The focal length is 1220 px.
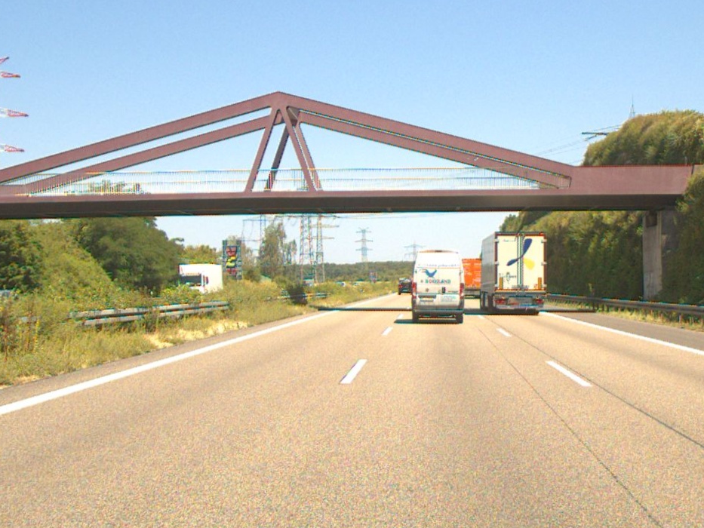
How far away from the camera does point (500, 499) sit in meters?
8.65

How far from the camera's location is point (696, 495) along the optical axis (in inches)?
343

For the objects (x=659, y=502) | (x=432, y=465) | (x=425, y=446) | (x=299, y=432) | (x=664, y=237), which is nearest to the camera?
(x=659, y=502)

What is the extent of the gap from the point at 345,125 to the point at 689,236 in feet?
74.3

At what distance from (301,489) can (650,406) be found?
23.9 ft

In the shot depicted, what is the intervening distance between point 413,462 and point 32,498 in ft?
10.5

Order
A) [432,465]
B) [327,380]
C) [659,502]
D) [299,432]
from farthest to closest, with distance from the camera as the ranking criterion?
1. [327,380]
2. [299,432]
3. [432,465]
4. [659,502]

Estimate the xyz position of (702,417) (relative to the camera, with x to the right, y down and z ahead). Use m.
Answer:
(4.09, 1.71, 13.97)

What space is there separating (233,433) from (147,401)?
3.53 m

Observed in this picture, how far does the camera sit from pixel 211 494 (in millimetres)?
8921

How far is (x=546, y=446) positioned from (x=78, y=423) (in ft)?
17.2

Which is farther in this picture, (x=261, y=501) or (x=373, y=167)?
(x=373, y=167)

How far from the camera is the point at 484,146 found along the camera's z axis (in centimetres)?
6658

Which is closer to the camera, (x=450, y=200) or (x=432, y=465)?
(x=432, y=465)

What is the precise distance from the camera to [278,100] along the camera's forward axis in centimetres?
6739

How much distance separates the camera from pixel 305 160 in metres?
67.5

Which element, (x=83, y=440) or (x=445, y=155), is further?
(x=445, y=155)

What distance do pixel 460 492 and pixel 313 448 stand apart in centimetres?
277

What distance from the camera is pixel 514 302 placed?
196 ft

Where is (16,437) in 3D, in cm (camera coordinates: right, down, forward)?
(-333, 164, 1237)

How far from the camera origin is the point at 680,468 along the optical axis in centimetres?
1014

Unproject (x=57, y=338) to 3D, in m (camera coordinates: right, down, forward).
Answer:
(-5.74, 1.39, 24.32)

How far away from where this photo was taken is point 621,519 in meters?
7.91
